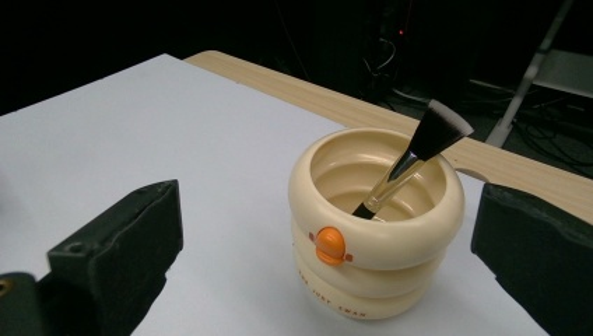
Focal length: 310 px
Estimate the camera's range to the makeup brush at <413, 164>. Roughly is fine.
18 centimetres.
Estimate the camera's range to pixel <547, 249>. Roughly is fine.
7 centimetres.
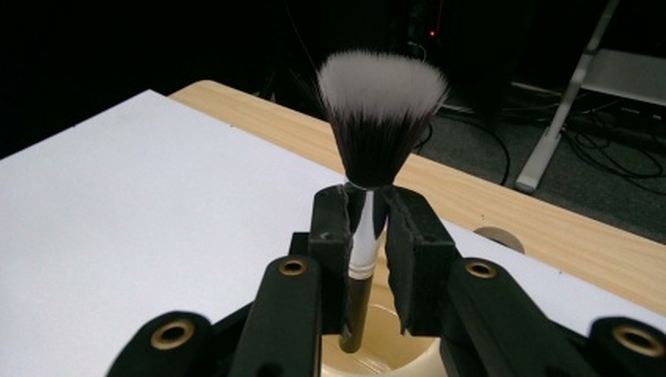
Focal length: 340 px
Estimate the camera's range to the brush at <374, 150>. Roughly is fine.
8 centimetres.
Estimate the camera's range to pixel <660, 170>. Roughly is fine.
126 centimetres.
